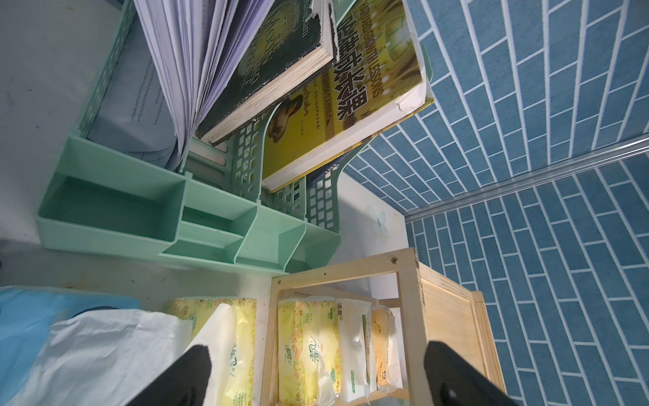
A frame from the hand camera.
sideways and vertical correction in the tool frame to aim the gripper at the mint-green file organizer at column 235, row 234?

It's 9.9 cm left and 5.3 cm down.

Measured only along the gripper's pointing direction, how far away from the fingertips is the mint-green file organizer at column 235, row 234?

Around 17.4 cm forward.

